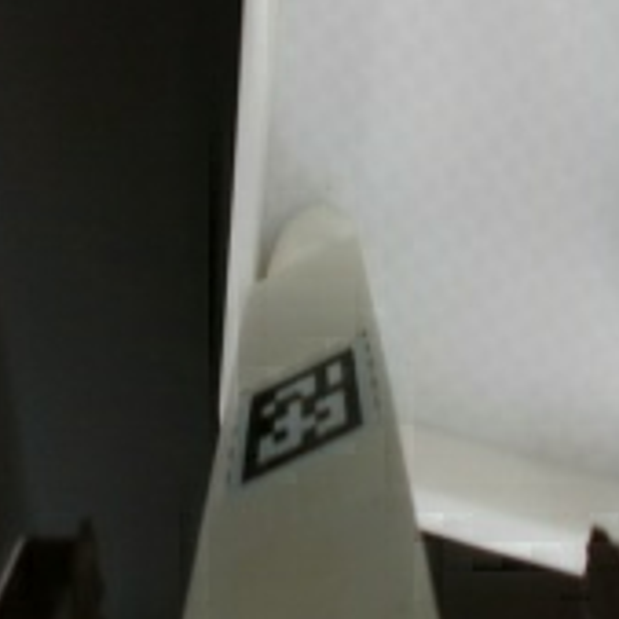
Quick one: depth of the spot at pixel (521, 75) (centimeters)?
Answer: 17.0cm, roughly.
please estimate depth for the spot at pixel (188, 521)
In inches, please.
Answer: Its depth is about 7.8in.
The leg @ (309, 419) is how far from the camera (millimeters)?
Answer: About 95mm from the camera.
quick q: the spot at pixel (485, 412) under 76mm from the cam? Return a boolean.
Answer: False
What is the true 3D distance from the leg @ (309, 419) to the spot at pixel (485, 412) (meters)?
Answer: That's roughly 0.110m.
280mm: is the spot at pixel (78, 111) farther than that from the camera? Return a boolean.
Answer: False
